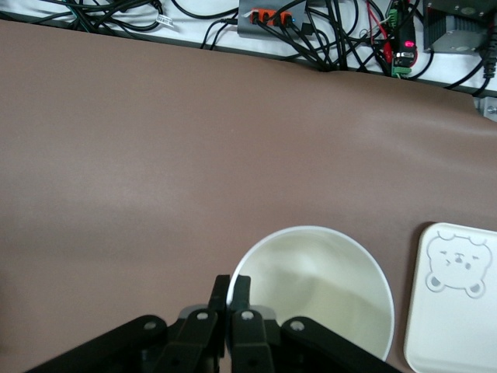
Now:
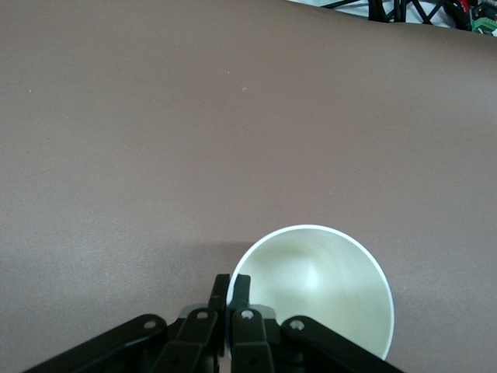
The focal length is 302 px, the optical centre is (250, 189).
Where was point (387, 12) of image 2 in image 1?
[333, 61]
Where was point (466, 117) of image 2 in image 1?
[373, 144]
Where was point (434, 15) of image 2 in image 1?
[368, 62]
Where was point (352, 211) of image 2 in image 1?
[293, 206]
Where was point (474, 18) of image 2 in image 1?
[394, 65]
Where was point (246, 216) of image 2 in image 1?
[233, 210]
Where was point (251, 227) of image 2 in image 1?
[236, 216]
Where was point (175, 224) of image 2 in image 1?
[196, 215]
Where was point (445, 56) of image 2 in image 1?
[368, 98]
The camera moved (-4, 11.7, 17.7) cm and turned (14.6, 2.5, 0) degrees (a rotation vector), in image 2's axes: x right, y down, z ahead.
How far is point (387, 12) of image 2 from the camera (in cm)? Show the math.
Match in image 1: (333, 61)
Lens distortion: small
Without the rotation = (333, 61) rotated by (-14.6, -2.5, 0) degrees = (314, 145)
Parallax in y = 145 − 12 = 133 px
Pixels from centre = 145 − 189 = -44 px
Depth = (focal length × move down − pixels from centre × move ahead) ÷ parallax = (302 × 11.7 − (-44) × 17.7) ÷ 133 = (3533.4 − (-778.8)) ÷ 133 = 4312.2 ÷ 133 = 32.4 cm
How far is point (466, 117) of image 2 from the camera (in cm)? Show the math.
Match in image 1: (373, 144)
Lens distortion: small
Without the rotation = (373, 144) rotated by (-14.6, -2.5, 0) degrees = (357, 222)
Parallax in x = 357 − 466 = -109 px
Pixels from centre = 357 − 250 = 107 px
Depth = (focal length × move right − pixels from centre × move ahead) ÷ parallax = (302 × (-4) − 107 × 17.7) ÷ (-109) = (-1208 − 1893.9) ÷ (-109) = -3101.9 ÷ (-109) = 28.5 cm
